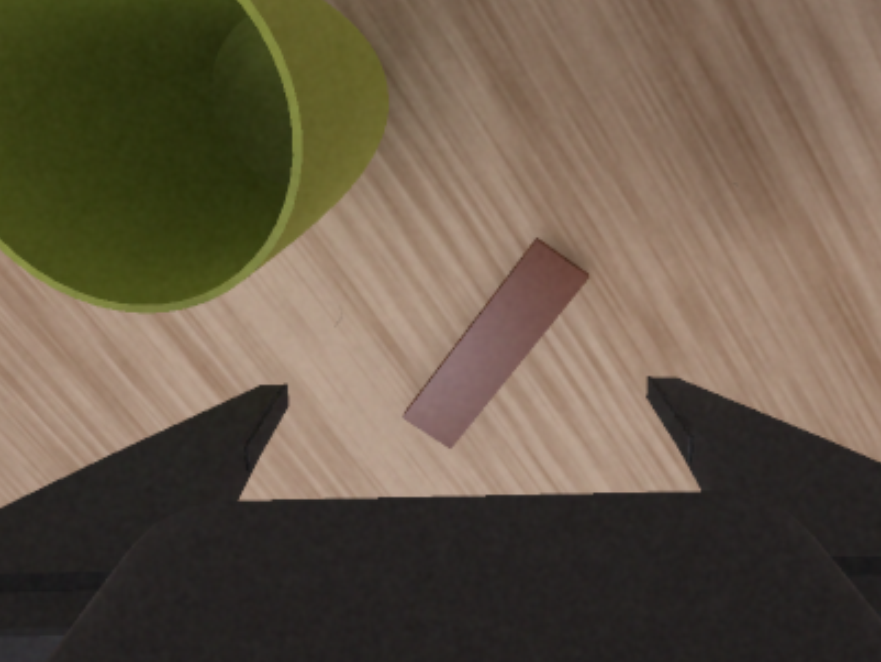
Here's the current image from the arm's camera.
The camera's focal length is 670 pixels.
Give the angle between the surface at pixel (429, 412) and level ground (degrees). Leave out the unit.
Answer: 0
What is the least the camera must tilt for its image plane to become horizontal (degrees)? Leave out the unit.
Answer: 23
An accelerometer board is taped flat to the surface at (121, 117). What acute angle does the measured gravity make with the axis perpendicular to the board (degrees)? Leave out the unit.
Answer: 87
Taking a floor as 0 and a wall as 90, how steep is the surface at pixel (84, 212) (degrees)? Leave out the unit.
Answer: 90
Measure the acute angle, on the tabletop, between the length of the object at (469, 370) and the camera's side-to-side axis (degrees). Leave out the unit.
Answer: 56
